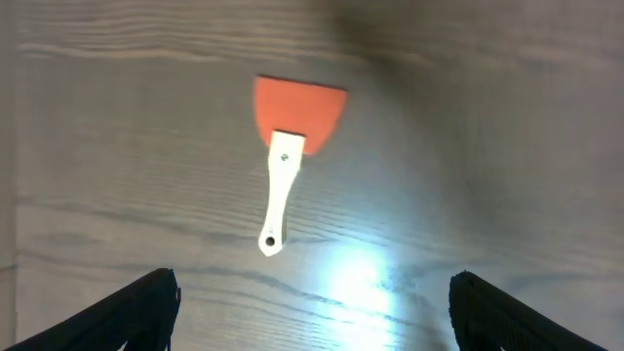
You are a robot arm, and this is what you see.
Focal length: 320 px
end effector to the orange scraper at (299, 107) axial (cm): 24.9
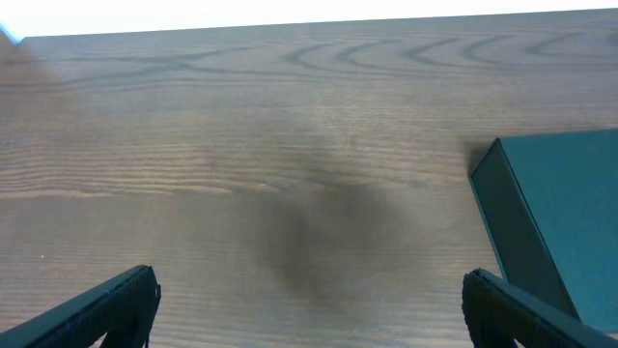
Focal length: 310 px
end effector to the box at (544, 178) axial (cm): 19.1
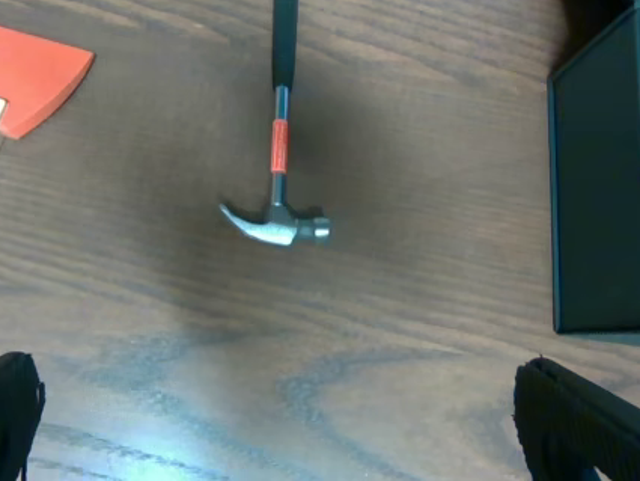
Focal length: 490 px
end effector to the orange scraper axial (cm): 23.6
